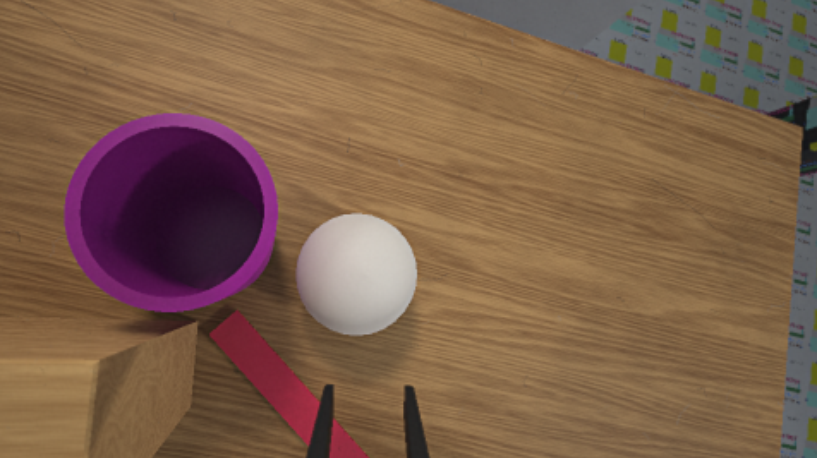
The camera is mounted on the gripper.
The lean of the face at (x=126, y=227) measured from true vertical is 2°.
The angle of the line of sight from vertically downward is 17°.
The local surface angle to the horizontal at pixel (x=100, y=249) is 88°.
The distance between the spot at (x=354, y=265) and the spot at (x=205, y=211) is 9.1 centimeters.
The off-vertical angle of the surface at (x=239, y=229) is 90°.
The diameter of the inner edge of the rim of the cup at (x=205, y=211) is 5.7 centimeters.
